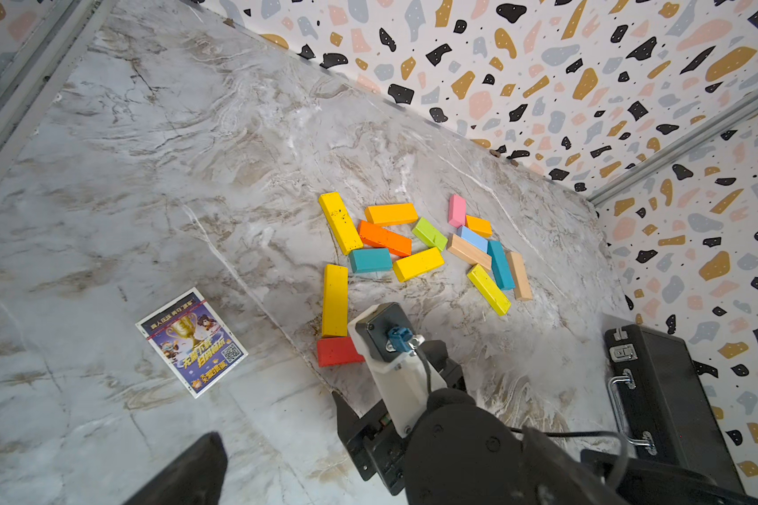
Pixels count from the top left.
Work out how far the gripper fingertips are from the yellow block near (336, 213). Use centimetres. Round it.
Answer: Estimated at 37 cm.
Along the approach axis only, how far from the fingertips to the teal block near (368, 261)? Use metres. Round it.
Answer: Approx. 0.33 m.
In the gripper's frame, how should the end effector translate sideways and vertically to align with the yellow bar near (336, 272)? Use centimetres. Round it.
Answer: Aligning the claw with the yellow bar near (336, 272) in the gripper's frame takes 5 cm to the left and 9 cm down.
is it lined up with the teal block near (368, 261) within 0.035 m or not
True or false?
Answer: False.
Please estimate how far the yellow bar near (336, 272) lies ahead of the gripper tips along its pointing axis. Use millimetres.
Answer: 295 mm ahead.
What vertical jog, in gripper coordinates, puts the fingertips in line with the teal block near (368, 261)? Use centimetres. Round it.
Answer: The up/down offset of the teal block near (368, 261) from the tool axis, in the gripper's own frame, is 9 cm down.
